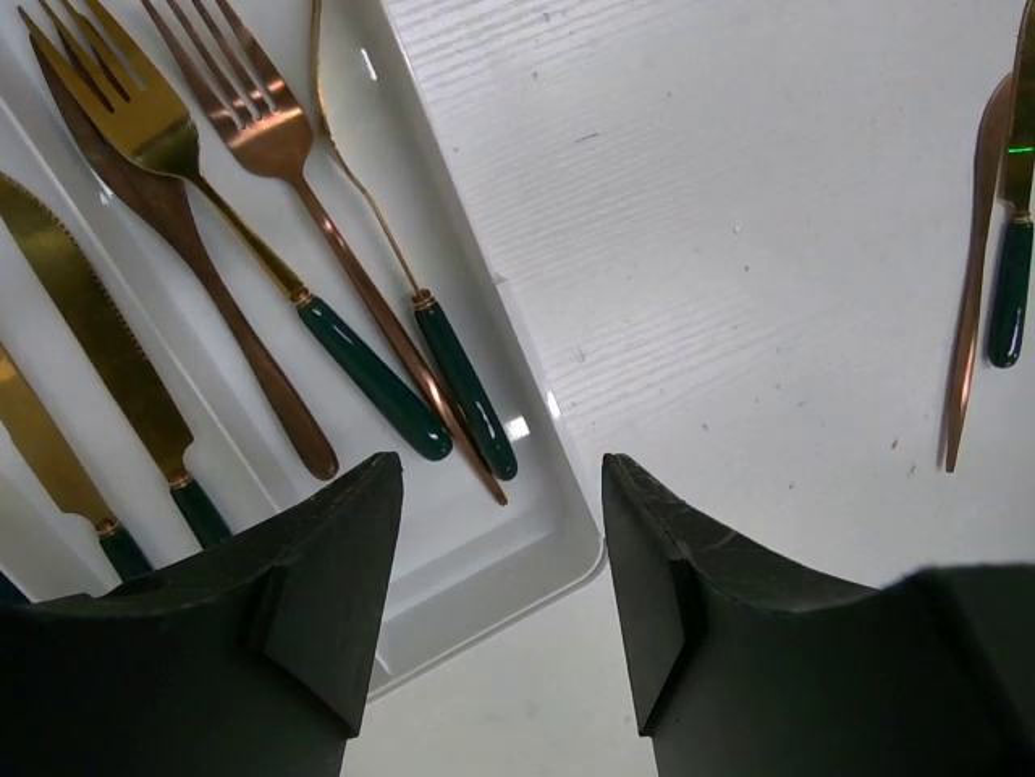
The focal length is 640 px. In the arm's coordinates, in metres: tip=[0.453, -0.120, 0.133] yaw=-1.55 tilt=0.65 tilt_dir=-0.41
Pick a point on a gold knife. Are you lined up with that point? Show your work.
Gold knife: at (59, 263)
Where the gripper would land if it went straight down: (426, 364)
Offset right in the picture ≈ -0.115 m
Offset up in the picture ≈ 0.042 m
Picture right, in the arm's axes = (cos(yaw), sin(yaw)) = (cos(-1.55), sin(-1.55)) = (0.021, -1.000)
Picture up, in the arm's axes = (-sin(yaw), cos(yaw)) = (1.000, 0.021)
Move = offset right × picture right + offset up × picture up = -0.115 × (0.021, -1.000) + 0.042 × (1.000, 0.021) = (0.040, 0.116) m
Target = tip + move = (0.453, -0.120) + (0.040, 0.116) = (0.493, -0.004) m
Distance to move = √(0.040² + 0.116²) = 0.123 m
Lined up (within 0.02 m)? 0.123 ≥ 0.02, so no
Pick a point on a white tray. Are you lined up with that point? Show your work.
White tray: at (479, 562)
Where the gripper would land if it went straight down: (426, 364)
Offset right in the picture ≈ 0.020 m
Offset up in the picture ≈ -0.098 m
Picture right, in the arm's axes = (cos(yaw), sin(yaw)) = (cos(-1.55), sin(-1.55)) = (0.021, -1.000)
Picture up, in the arm's axes = (-sin(yaw), cos(yaw)) = (1.000, 0.021)
Move = offset right × picture right + offset up × picture up = 0.020 × (0.021, -1.000) + (-0.098) × (1.000, 0.021) = (-0.098, -0.022) m
Target = tip + move = (0.453, -0.120) + (-0.098, -0.022) = (0.355, -0.142) m
Distance to move = √((-0.098)² + (-0.022)²) = 0.100 m
Lined up (within 0.02 m)? 0.100 ≥ 0.02, so no
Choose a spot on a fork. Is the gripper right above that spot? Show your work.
Fork: at (146, 122)
Where the gripper would land if it went straight down: (426, 364)
Offset right in the picture ≈ -0.081 m
Offset up in the picture ≈ 0.083 m
Picture right, in the arm's axes = (cos(yaw), sin(yaw)) = (cos(-1.55), sin(-1.55)) = (0.021, -1.000)
Picture up, in the arm's axes = (-sin(yaw), cos(yaw)) = (1.000, 0.021)
Move = offset right × picture right + offset up × picture up = -0.081 × (0.021, -1.000) + 0.083 × (1.000, 0.021) = (0.081, 0.083) m
Target = tip + move = (0.453, -0.120) + (0.081, 0.083) = (0.534, -0.037) m
Distance to move = √(0.081² + 0.083²) = 0.116 m
Lined up (within 0.02 m)? 0.116 ≥ 0.02, so no
